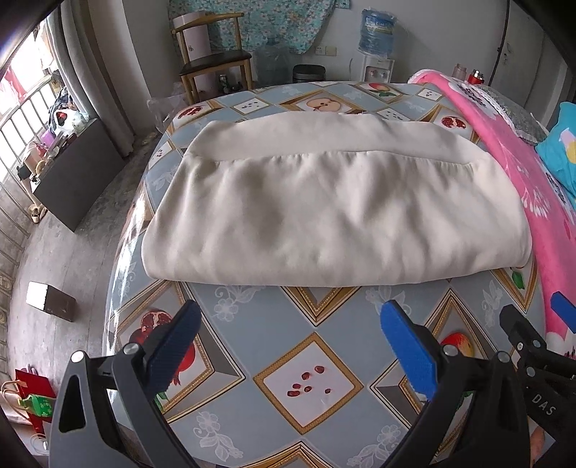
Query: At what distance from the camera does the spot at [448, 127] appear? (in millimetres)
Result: 325
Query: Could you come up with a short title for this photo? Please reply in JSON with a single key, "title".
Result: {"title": "Cream Cloth on a Patterned Cover"}
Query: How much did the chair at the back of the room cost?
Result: Can't tell from the photo.
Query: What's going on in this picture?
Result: A gripper with dark and blue fingers reaches over a grey-blue patterned cover with a folded cream cloth lying on it, in a room with a chair and a water bottle in the background.
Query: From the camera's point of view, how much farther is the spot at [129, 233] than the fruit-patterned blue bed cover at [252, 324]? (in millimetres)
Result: 59
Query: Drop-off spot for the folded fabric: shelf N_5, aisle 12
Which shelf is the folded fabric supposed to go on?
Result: It should go on shelf N_5.
